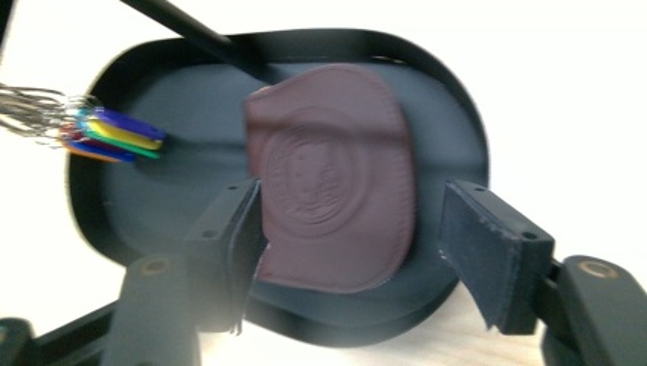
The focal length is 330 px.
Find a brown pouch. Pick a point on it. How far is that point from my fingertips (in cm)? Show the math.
Where the fingertips would meet: pixel (349, 202), depth ~ 11.2 cm
Brown pouch: pixel (331, 156), depth ~ 17.4 cm
Ahead = object depth - fingertip depth = 17.4 - 11.2 = 6.2 cm
Right of the fingertips ~ -0.4 cm
Down from the fingertips ~ -2.0 cm
Straight-line distance = sqrt(ahead**2 + right**2 + down**2) = sqrt(6.2**2 + (-0.4)**2 + (-2.0)**2) = 6.5 cm
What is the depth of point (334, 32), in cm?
16.7
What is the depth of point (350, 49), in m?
0.177
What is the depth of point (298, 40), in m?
0.181
